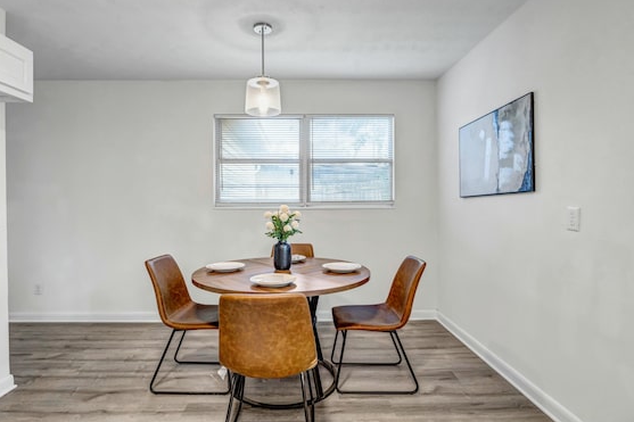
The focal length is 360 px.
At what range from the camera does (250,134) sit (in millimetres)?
3834

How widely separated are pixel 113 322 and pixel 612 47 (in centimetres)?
440

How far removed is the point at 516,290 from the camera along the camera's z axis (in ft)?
8.04

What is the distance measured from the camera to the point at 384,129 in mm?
3913

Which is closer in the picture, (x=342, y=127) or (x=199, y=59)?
(x=199, y=59)

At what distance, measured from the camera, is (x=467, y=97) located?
10.3ft

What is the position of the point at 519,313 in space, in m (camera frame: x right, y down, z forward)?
(1.33, 0.68, 2.42)

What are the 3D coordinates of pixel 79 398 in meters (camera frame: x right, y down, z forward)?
(-1.49, 1.17, 2.20)

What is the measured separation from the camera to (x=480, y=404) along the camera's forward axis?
7.18ft

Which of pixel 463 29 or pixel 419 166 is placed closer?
pixel 463 29

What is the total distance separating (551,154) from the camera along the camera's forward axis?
2.10 m

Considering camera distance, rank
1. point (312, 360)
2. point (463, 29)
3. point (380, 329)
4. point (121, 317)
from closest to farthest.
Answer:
point (312, 360), point (380, 329), point (463, 29), point (121, 317)

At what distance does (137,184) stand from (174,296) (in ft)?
5.64

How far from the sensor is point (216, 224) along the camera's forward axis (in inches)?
148

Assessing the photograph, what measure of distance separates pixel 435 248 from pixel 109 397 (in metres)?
3.14

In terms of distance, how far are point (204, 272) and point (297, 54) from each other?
78.6 inches

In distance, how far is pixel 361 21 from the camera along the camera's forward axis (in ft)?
8.38

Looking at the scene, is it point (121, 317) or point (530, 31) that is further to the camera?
point (121, 317)

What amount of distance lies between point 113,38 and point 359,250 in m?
2.89

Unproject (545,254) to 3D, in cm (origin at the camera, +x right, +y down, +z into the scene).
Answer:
(134, 25, 215)

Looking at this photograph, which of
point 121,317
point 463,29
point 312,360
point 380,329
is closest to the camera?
point 312,360

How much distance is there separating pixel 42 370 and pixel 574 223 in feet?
11.8

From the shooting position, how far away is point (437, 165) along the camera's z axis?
386 cm
